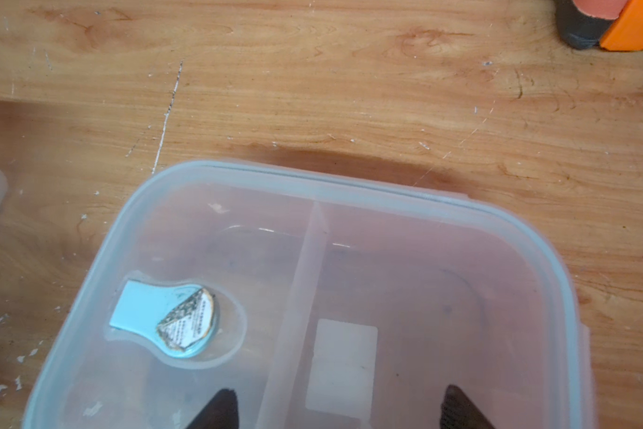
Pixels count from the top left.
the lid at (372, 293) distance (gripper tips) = 9.7 centimetres.
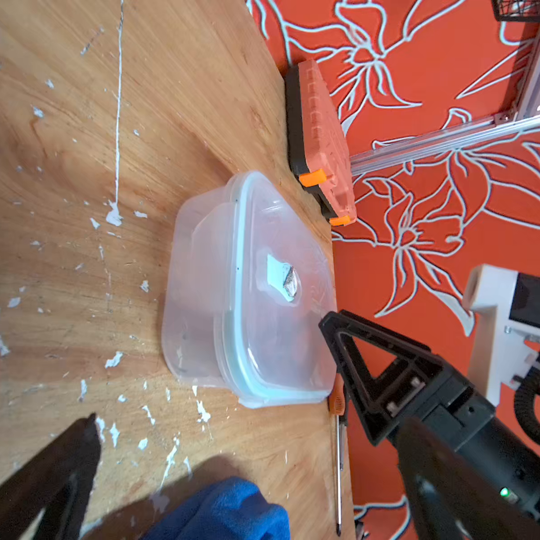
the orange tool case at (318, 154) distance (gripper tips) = 42.0 centimetres.
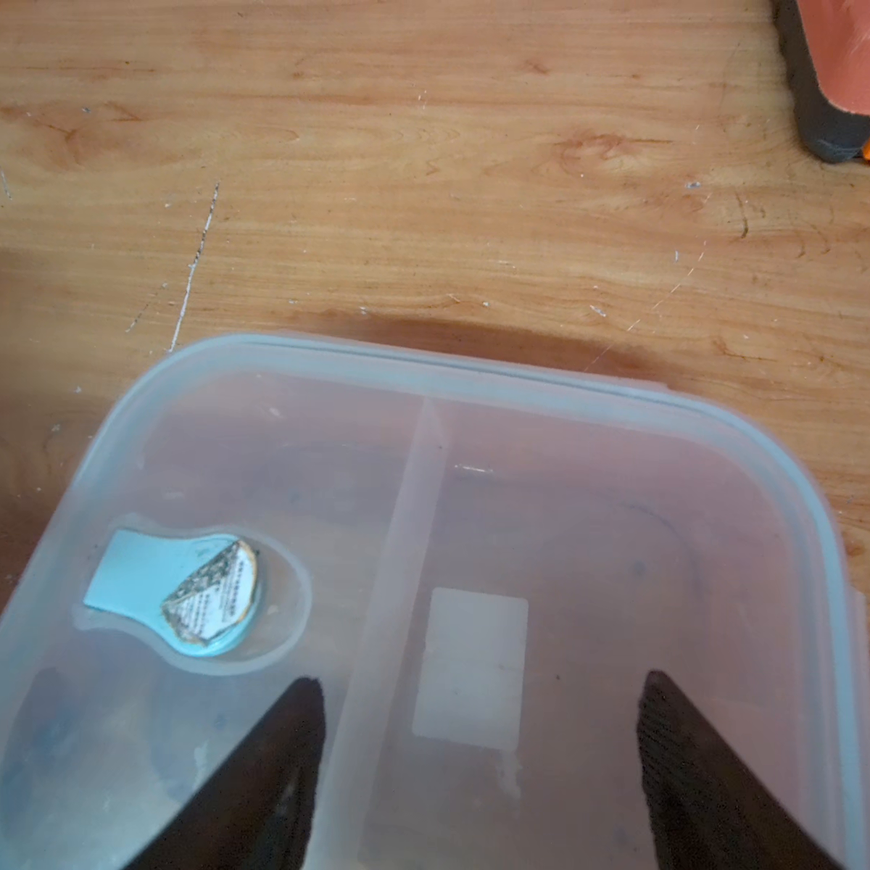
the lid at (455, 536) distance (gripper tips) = 9.3 centimetres.
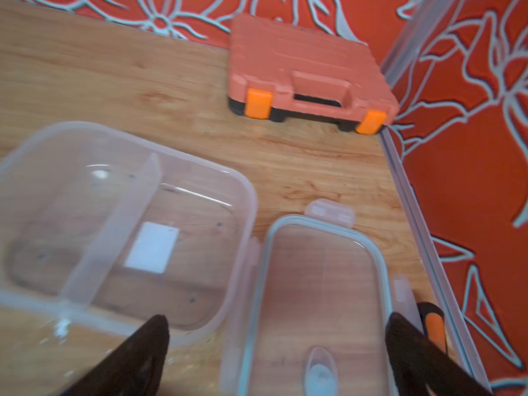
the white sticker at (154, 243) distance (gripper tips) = 17.9 centimetres.
